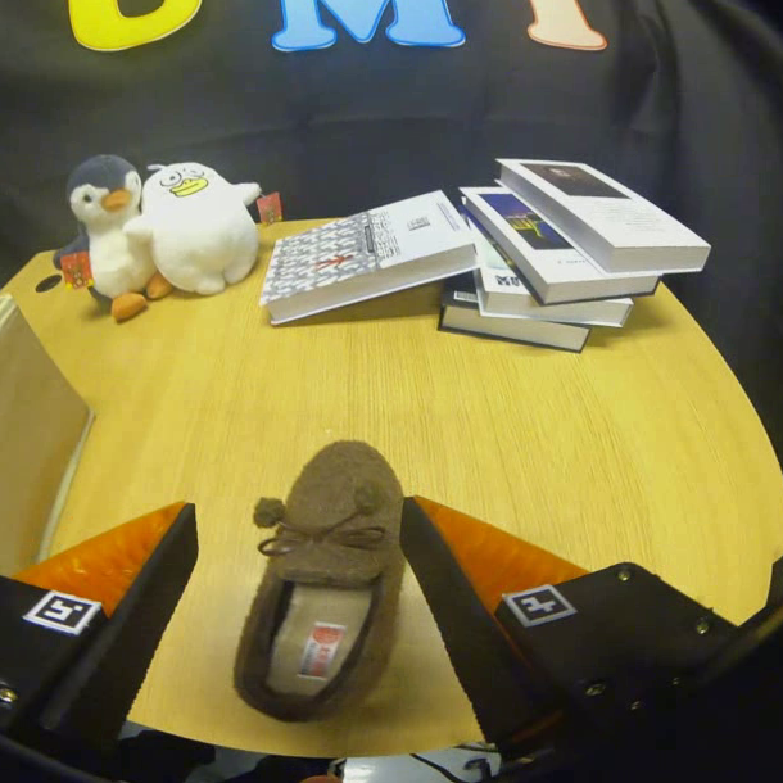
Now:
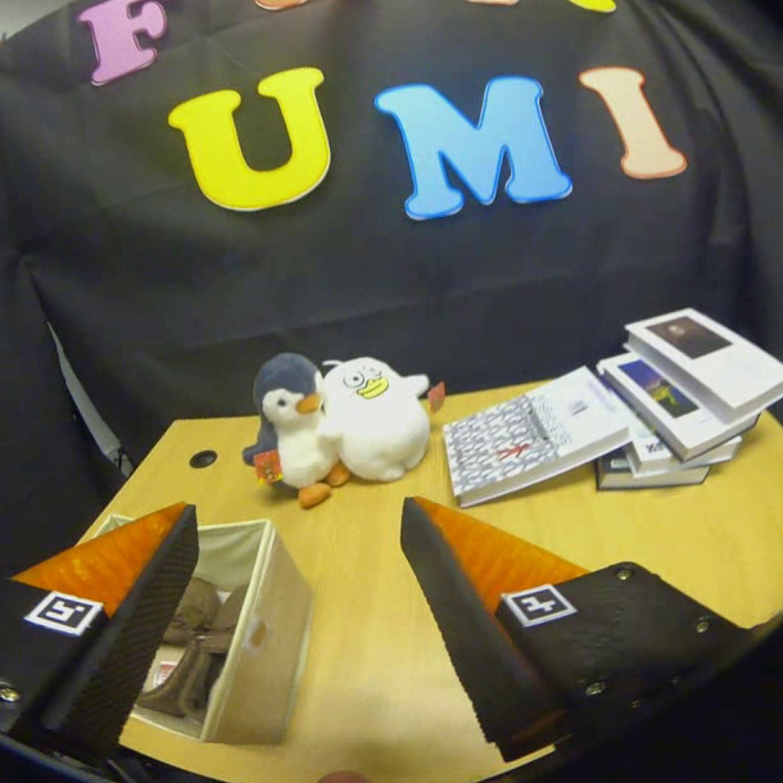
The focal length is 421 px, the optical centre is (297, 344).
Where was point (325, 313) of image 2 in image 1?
[182, 137]
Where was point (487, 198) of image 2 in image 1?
[363, 37]
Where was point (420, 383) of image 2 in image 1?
[250, 190]
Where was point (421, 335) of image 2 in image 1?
[280, 160]
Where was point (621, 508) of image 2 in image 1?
[466, 357]
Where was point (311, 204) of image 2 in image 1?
[179, 43]
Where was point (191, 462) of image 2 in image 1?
[38, 287]
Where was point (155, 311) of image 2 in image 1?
[24, 152]
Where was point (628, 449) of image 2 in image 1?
[474, 279]
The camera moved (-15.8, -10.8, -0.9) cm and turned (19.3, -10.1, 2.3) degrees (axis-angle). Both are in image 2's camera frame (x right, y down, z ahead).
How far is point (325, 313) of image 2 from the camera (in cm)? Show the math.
Same point in image 1: (182, 137)
Lens distortion: too large to triangulate
Depth by eye ~ 87.4 cm
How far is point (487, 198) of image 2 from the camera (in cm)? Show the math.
Same point in image 1: (363, 37)
Lens distortion: too large to triangulate
Depth by eye ~ 71.5 cm
